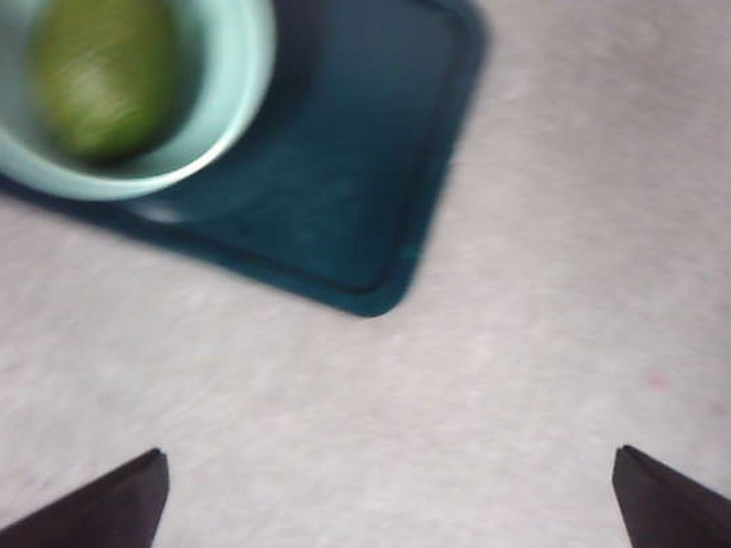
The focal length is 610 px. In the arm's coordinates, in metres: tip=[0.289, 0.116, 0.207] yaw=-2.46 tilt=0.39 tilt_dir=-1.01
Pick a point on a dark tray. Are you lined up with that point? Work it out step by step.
Dark tray: at (315, 209)
Spot straight below the gripper: (371, 383)
Offset right in the picture ≈ -0.029 m
Offset up in the picture ≈ 0.085 m
Picture right, in the arm's axes = (cos(yaw), sin(yaw)) = (cos(-2.46), sin(-2.46)) = (-0.777, -0.630)
Picture up, in the arm's axes = (-sin(yaw), cos(yaw)) = (0.630, -0.777)
Move = offset right * picture right + offset up * picture up = -0.029 * (-0.777, -0.630) + 0.085 * (0.630, -0.777) = (0.076, -0.048) m
New position = tip + move = (0.289, 0.116) + (0.076, -0.048) = (0.365, 0.068) m
Distance to move = sqrt(0.076^2 + (-0.048)^2) = 0.090 m
Lined up (within 0.02 m)? 0.090 >= 0.02, so no
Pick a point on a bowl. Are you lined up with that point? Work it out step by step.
Bowl: at (225, 34)
Spot straight below the gripper: (371, 383)
Offset right in the picture ≈ -0.064 m
Offset up in the picture ≈ 0.148 m
Picture right, in the arm's axes = (cos(yaw), sin(yaw)) = (cos(-2.46), sin(-2.46)) = (-0.777, -0.630)
Picture up, in the arm's axes = (-sin(yaw), cos(yaw)) = (0.630, -0.777)
Move = offset right * picture right + offset up * picture up = -0.064 * (-0.777, -0.630) + 0.148 * (0.630, -0.777) = (0.143, -0.075) m
New position = tip + move = (0.289, 0.116) + (0.143, -0.075) = (0.432, 0.041) m
Distance to move = sqrt(0.143^2 + (-0.075)^2) = 0.161 m
Lined up (within 0.02 m)? 0.161 >= 0.02, so no
